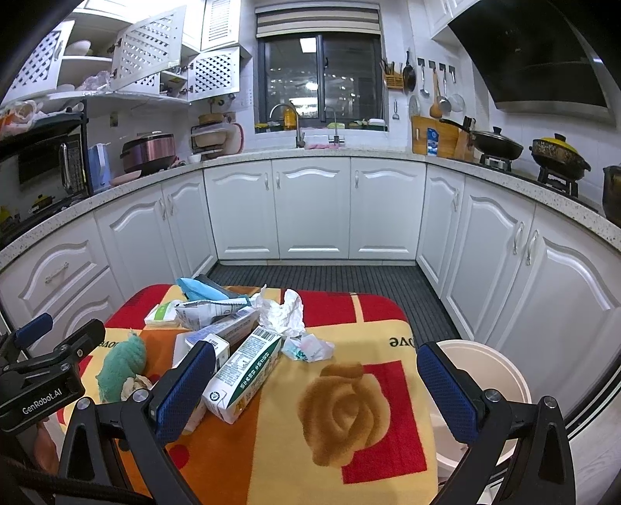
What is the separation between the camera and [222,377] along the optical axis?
22.5cm

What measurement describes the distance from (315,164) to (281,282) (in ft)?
2.377

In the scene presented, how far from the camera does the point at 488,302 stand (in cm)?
70.8

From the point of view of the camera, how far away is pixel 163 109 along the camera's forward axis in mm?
1122

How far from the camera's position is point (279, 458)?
0.189m

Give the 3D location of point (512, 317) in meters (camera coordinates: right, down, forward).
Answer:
(0.634, 0.132, 0.554)

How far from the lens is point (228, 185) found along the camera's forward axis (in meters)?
1.343

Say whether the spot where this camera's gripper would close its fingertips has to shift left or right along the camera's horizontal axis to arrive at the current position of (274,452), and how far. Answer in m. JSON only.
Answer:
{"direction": "left", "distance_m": 0.041}

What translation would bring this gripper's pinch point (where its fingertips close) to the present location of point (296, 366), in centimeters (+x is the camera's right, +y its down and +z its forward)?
(-2.2, 8.2, 16.9)

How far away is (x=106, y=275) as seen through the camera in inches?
24.31

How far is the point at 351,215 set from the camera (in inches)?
55.48

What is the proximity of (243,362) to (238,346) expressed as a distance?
0.047 metres

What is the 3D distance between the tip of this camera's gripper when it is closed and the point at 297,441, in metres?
0.159

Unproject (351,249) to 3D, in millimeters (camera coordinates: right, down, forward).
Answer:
(249, -171, 1527)

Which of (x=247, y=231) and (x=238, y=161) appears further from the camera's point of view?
(x=247, y=231)

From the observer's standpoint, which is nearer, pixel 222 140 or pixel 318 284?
pixel 318 284

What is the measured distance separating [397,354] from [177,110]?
205.0 cm

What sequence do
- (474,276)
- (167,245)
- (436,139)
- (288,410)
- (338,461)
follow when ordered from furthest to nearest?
(436,139)
(167,245)
(474,276)
(288,410)
(338,461)

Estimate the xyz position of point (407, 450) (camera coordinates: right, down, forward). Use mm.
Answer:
(99, 182, 186)

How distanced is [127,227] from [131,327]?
0.604 metres

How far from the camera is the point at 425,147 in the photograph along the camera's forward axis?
1301mm

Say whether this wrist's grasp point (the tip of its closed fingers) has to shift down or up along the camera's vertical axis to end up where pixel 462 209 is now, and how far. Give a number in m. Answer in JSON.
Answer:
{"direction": "up", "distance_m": 0.326}

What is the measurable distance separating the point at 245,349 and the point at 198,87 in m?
1.808

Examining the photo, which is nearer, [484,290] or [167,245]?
[484,290]

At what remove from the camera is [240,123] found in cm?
159.0

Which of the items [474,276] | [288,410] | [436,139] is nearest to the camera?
[288,410]

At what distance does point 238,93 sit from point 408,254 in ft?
5.960
